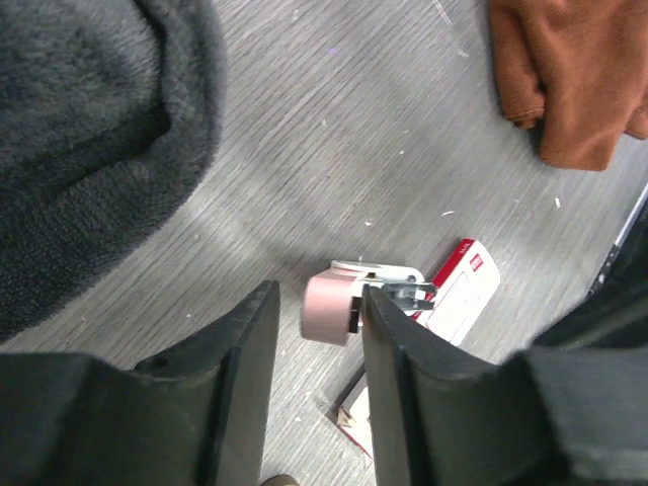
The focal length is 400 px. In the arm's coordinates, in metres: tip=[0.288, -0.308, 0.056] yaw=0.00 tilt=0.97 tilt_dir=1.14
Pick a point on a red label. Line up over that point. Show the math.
Red label: pixel (476, 262)
Where the gripper would land: (318, 289)
Gap right in the picture ≈ 0.128 m
Gap up in the picture ≈ 0.004 m
Picture right, in the arm's axes = (cos(yaw), sin(yaw)) = (cos(0.00), sin(0.00)) = (1.000, 0.000)
Picture up, in the arm's axes = (-sin(yaw), cos(yaw)) = (0.000, 1.000)
Move = gap right * picture right + gap up * picture up = 0.128 * (1.000, 0.000) + 0.004 * (0.000, 1.000) = (0.128, 0.004) m
New position = tip + move = (0.288, -0.308) + (0.128, 0.004) = (0.416, -0.304) m
Length of the move = sqrt(0.128^2 + 0.004^2) = 0.128 m
Lined up before moving (within 0.02 m)? 0.128 >= 0.02, so no
